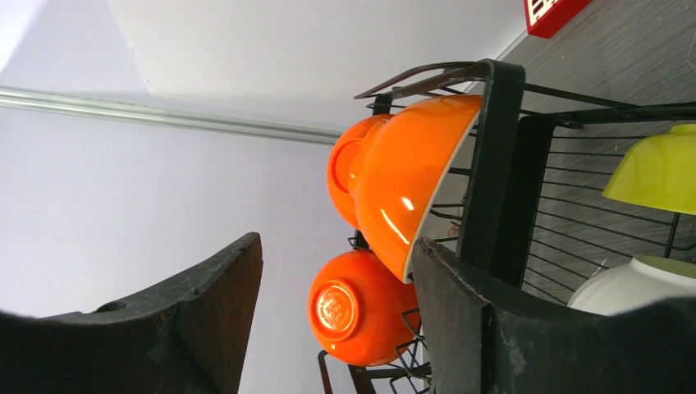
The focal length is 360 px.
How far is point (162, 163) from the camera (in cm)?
77.4
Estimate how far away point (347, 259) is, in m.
0.323
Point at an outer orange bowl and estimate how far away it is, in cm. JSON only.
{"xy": [414, 185], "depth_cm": 16.7}
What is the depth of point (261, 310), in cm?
75.6
